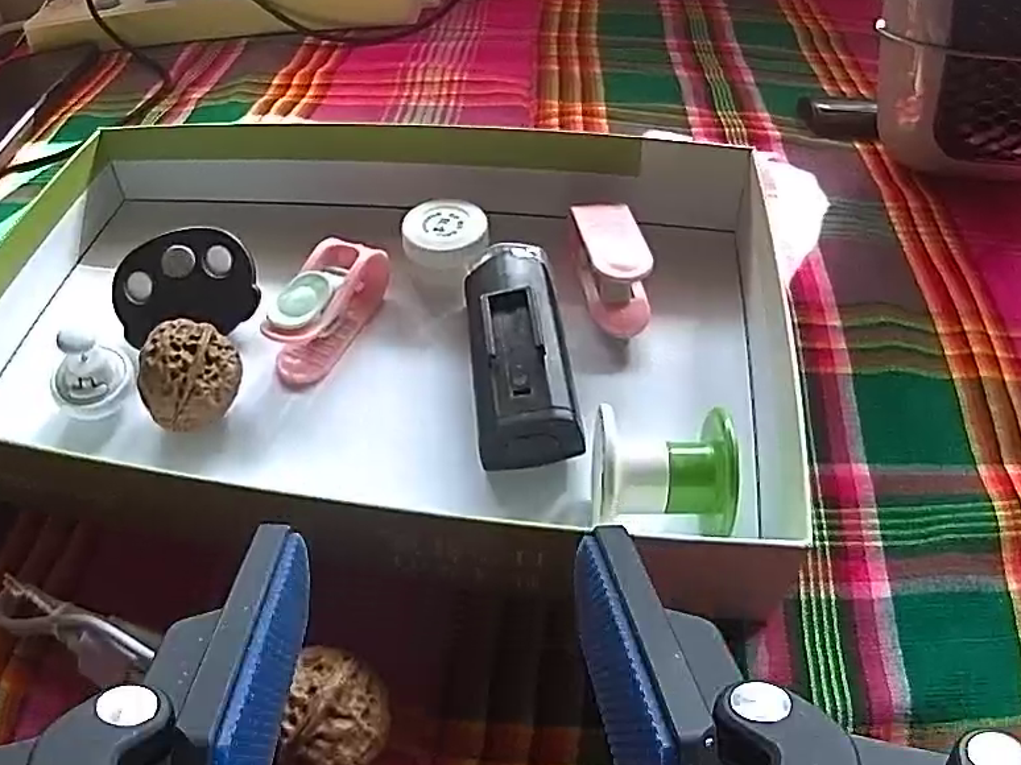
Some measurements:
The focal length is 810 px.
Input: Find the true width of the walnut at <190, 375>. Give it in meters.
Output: 0.03 meters
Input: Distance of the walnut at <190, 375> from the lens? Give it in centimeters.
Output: 21 centimeters
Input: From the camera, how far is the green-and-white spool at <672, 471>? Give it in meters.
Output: 0.17 meters
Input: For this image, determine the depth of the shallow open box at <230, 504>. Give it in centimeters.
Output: 17 centimeters
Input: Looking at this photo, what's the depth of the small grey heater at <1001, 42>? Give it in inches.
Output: 9 inches
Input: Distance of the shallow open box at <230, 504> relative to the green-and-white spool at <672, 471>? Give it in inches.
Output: 4 inches
